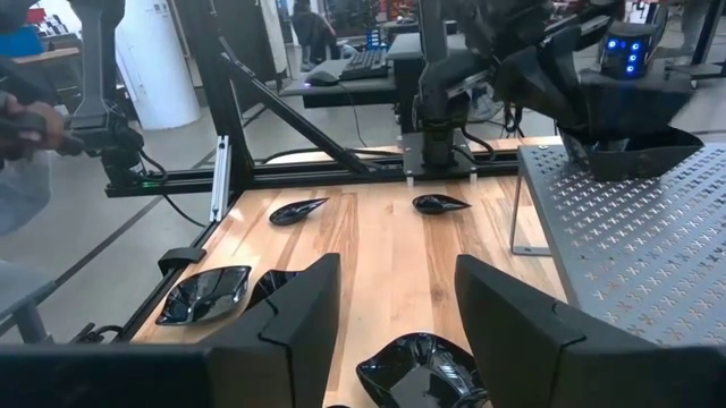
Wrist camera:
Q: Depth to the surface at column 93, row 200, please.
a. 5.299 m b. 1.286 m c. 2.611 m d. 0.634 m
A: c.
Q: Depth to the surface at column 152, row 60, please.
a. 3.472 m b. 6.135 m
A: a.
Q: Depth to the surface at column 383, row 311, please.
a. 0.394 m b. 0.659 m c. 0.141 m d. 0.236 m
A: a.
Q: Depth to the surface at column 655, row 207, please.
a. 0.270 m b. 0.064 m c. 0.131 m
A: a.
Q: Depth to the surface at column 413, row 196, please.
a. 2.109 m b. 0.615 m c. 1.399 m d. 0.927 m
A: b.
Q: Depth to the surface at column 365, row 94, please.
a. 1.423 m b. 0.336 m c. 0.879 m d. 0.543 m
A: a.
